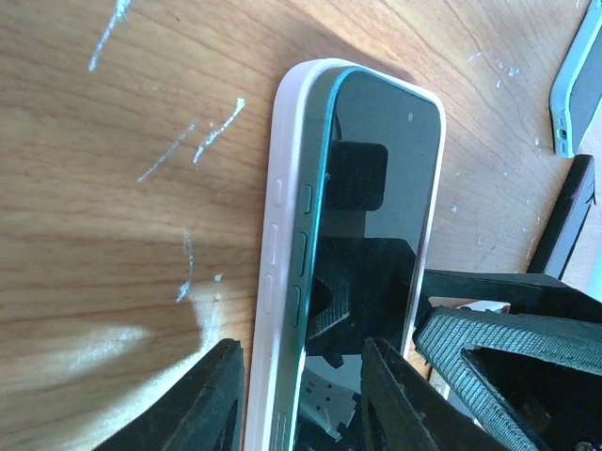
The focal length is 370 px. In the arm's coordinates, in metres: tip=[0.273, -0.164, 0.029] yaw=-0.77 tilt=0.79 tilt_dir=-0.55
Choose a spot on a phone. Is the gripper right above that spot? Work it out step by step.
Phone: pixel (576, 96)
Spot straight below the gripper: (272, 342)
Gap right in the picture ≈ 0.273 m
Gap up in the picture ≈ 0.076 m
Picture right, in the arm's axes = (cos(yaw), sin(yaw)) = (cos(-0.77), sin(-0.77)) = (0.718, -0.696)
Picture up, in the arm's axes = (-sin(yaw), cos(yaw)) = (0.696, 0.718)
Move = gap right × picture right + gap up × picture up = 0.273 × (0.718, -0.696) + 0.076 × (0.696, 0.718) = (0.249, -0.135) m
Goal = tip + move = (0.273, -0.164) + (0.249, -0.135) = (0.522, -0.299) m
Distance to move = √(0.249² + (-0.135)²) = 0.283 m
Lined up (within 0.02 m)? 0.283 ≥ 0.02, so no
